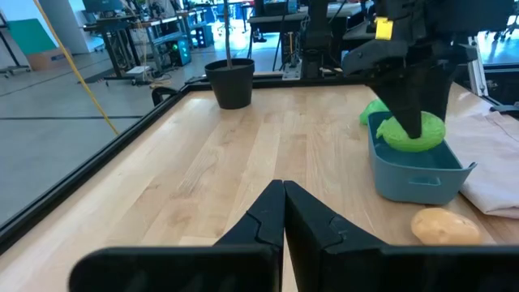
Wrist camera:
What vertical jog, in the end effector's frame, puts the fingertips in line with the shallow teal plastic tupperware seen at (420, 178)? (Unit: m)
For the arm to point straight at the shallow teal plastic tupperware seen at (420, 178), its up/down shift in the gripper frame is 0.074 m down.
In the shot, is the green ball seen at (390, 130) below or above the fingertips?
In the shot, the green ball seen at (390, 130) is above the fingertips.
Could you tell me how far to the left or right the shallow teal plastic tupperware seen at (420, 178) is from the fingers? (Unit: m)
Roughly 0.165 m to the right for the shallow teal plastic tupperware seen at (420, 178).
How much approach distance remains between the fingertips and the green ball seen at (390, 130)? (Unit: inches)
8.0 in more.
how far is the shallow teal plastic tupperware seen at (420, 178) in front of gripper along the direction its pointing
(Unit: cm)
Something like 16.4 cm.
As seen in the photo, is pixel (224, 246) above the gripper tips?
No.
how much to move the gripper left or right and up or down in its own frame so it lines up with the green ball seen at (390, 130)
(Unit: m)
To line the gripper up with the green ball seen at (390, 130) in its own frame, it should move 0.142 m to the right and 0.030 m down.
